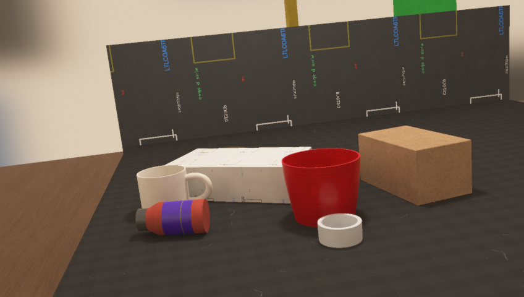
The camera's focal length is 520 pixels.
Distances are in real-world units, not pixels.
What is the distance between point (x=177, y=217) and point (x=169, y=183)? ~90 mm
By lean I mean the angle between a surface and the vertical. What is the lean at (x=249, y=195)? ~0°
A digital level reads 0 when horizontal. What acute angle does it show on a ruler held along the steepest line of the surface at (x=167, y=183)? ~90°
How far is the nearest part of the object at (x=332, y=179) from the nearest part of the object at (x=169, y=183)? ~124 mm
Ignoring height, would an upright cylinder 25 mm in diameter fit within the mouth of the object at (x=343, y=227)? Yes
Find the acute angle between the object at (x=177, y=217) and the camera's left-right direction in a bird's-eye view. ~5°
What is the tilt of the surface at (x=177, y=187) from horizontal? ~90°
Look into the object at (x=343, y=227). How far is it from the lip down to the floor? ~20 mm
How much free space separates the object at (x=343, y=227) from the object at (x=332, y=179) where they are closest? ~12 mm
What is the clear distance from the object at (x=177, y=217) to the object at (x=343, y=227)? ~148 mm
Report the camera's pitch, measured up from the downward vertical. ~78°
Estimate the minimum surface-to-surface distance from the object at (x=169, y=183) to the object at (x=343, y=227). ~200 mm
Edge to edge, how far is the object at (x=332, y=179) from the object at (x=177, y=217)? ~108 mm
